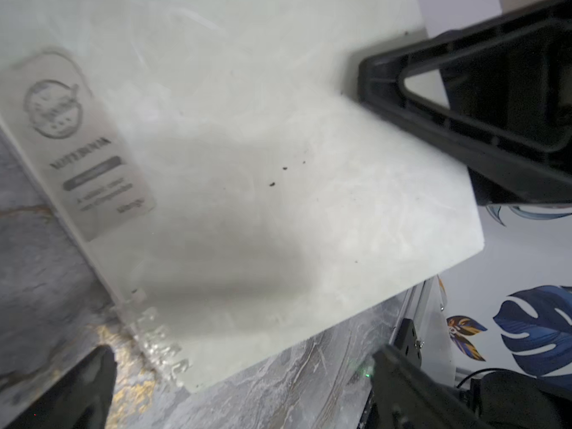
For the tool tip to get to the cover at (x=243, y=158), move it 0.2 centimetres to the left, 5.2 centimetres up and 4.3 centimetres forward.
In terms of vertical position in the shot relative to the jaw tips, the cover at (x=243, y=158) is further up.
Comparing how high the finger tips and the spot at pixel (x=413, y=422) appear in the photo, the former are higher.
